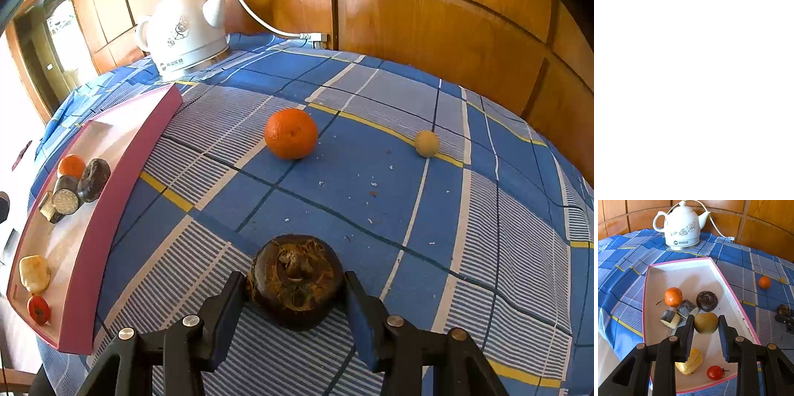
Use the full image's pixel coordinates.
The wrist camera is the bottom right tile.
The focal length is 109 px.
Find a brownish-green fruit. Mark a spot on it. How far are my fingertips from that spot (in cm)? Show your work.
Where the fingertips would meet: pixel (705, 317), depth ≈ 13.1 cm
Brownish-green fruit: pixel (706, 323), depth ≈ 10.4 cm
Forward = object depth − fingertip depth = 10.4 − 13.1 = -2.7 cm
Right of the fingertips ≈ 0.1 cm
Down from the fingertips ≈ -0.1 cm
Total distance = √(forward² + right² + down²) = √((-2.7)² + 0.1² + (-0.1)²) = 2.7 cm
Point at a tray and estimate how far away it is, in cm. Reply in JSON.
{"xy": [723, 280], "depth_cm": 26.1}
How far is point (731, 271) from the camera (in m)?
0.34
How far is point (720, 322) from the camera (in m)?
0.10
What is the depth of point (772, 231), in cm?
42.7
